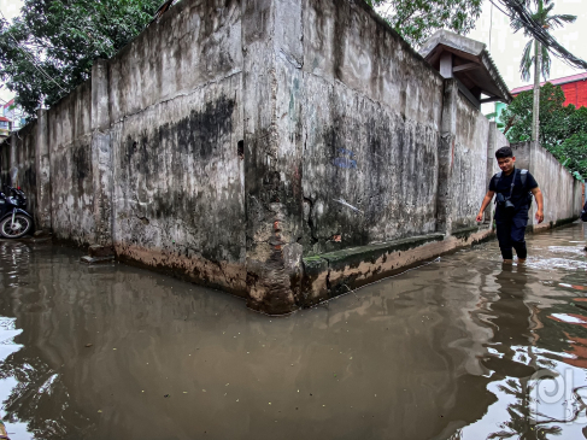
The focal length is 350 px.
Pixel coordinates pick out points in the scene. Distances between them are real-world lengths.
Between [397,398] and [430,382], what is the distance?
23 cm

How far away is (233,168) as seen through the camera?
3.06 meters

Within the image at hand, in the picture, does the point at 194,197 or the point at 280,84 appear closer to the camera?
the point at 280,84

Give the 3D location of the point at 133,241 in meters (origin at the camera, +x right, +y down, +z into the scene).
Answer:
(-1.99, 0.27, 4.58)

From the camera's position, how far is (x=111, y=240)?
4.98 meters

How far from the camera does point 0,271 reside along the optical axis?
14.7 feet

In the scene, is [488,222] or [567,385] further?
[488,222]

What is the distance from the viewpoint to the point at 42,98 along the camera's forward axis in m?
12.7

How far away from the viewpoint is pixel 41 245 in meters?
7.15

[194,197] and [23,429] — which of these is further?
[194,197]

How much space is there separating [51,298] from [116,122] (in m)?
2.49

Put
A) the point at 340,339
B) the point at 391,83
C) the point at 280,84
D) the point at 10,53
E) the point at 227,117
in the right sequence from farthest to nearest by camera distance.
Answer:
the point at 10,53, the point at 391,83, the point at 227,117, the point at 280,84, the point at 340,339

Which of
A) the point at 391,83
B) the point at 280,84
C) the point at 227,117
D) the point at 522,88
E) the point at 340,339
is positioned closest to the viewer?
the point at 340,339

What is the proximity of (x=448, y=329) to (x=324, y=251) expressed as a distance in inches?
49.1

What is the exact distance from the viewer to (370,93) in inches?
143

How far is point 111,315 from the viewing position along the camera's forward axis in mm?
2789

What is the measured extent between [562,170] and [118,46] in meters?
15.1

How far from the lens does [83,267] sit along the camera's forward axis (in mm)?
4735

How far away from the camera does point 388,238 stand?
158 inches

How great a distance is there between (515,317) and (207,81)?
10.7 feet

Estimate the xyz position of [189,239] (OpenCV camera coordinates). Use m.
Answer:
(-1.03, 0.20, 3.62)

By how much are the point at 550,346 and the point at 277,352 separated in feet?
5.20

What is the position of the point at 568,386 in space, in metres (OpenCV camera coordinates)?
(1.28, 0.77, 1.49)
